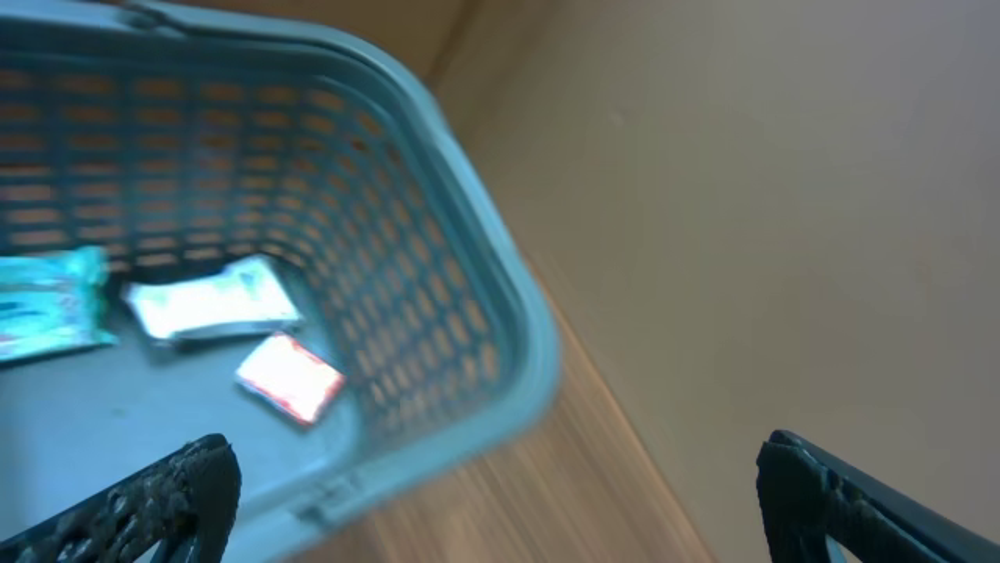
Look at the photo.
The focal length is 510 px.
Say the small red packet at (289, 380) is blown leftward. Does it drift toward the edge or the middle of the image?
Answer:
the edge
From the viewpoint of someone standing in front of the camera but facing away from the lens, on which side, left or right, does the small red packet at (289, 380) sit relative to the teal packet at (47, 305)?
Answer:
right
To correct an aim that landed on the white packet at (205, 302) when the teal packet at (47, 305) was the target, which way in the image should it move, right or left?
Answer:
left
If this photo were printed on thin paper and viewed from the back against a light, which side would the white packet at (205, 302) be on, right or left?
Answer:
right
